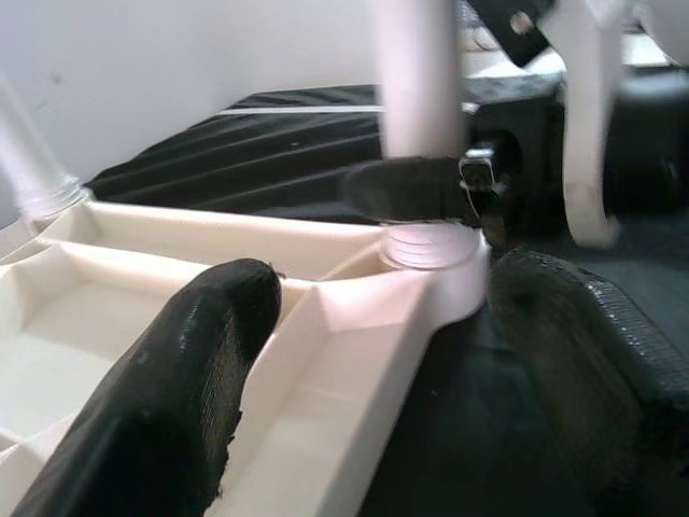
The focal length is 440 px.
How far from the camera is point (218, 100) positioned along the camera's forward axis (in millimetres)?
856

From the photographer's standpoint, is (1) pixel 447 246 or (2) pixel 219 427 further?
(1) pixel 447 246

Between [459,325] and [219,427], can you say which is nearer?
[219,427]

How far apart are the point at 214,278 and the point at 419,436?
0.158 m

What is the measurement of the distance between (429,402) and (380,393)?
0.035 metres

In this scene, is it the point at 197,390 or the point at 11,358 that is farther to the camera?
the point at 11,358

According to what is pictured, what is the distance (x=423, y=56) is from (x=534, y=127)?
66 mm

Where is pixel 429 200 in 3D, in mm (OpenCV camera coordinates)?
(31, -24, 174)

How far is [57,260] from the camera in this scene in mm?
339

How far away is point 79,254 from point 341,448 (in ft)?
0.891

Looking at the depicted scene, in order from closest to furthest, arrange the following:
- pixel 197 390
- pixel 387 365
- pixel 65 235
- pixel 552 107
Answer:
1. pixel 197 390
2. pixel 552 107
3. pixel 387 365
4. pixel 65 235

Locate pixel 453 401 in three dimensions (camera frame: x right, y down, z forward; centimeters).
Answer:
(5.2, 7.0, 22.1)

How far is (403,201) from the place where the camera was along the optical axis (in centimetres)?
18.3

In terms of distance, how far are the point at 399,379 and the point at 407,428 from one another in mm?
23

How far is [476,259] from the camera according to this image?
0.241 meters

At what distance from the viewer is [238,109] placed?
0.848m

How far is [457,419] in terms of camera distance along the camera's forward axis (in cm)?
21.2

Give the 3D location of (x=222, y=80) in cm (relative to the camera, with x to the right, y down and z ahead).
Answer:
(-24.9, -35.4, 85.3)

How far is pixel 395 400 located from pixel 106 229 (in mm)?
333

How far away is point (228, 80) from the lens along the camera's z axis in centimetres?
85.9

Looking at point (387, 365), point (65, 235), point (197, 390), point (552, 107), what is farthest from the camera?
point (65, 235)

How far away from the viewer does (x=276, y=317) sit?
0.320 feet

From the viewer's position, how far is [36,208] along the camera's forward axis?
397mm
